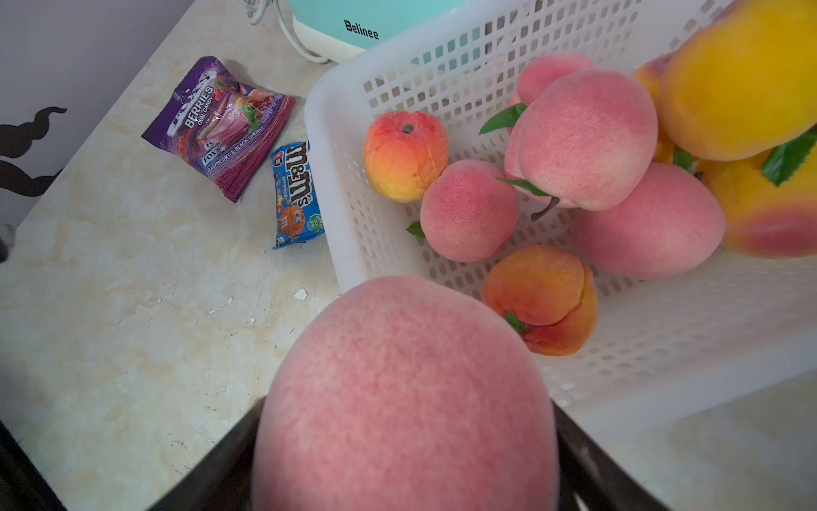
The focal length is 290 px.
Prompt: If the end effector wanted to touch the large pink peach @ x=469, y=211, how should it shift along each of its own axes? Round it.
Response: About 5 cm right, 2 cm up and 13 cm forward.

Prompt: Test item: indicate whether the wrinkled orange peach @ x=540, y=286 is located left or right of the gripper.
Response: Right, judging by the image.

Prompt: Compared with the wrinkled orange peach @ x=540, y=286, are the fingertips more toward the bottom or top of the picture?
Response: The fingertips are closer to the bottom edge than the wrinkled orange peach @ x=540, y=286.

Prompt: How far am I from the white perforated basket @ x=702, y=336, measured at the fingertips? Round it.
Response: approx 18 cm

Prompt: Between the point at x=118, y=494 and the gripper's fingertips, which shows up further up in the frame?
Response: In the frame, the gripper's fingertips appear further up.

